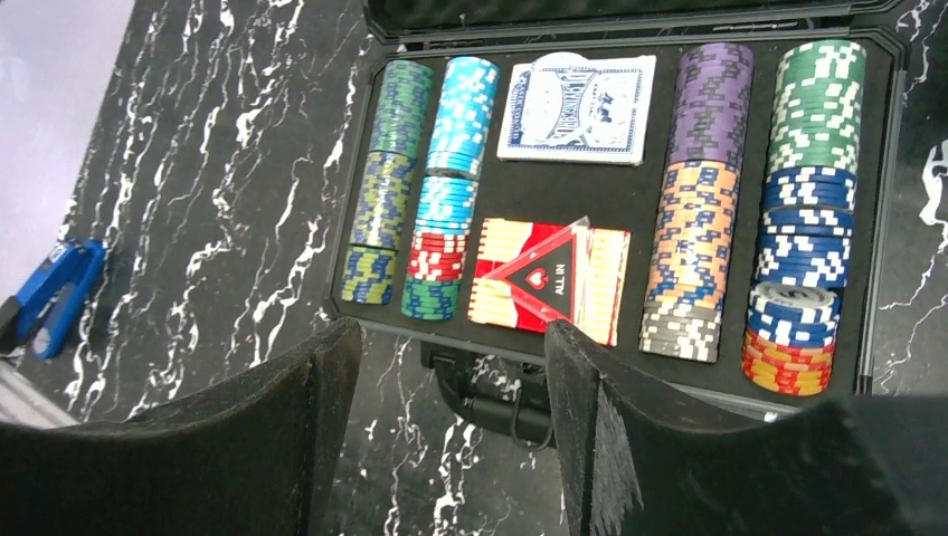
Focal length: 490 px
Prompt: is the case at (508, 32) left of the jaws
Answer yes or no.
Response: no

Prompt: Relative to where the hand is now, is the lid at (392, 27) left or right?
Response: left

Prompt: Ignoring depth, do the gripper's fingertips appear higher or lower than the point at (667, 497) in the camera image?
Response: higher

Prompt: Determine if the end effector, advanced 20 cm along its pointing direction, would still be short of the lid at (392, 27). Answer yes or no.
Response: yes

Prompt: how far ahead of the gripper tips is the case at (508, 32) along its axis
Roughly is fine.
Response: 25 cm

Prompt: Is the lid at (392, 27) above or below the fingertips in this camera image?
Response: above

